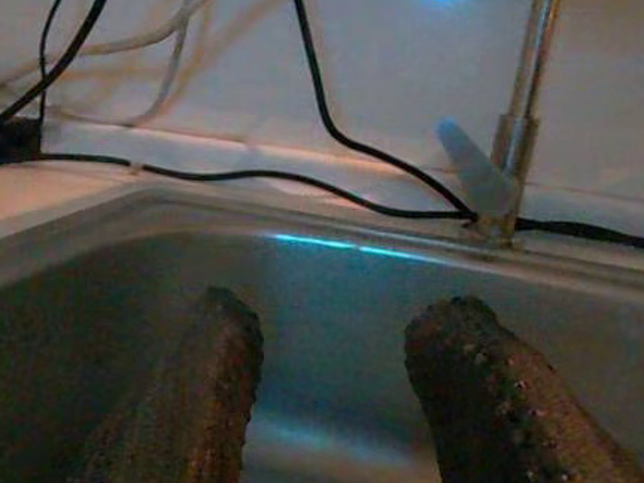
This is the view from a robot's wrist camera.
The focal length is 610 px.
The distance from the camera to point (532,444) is 66 mm.
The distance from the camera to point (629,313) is 384 mm.
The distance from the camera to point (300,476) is 417 mm.
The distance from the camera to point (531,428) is 67 mm.
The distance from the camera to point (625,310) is 384 mm.
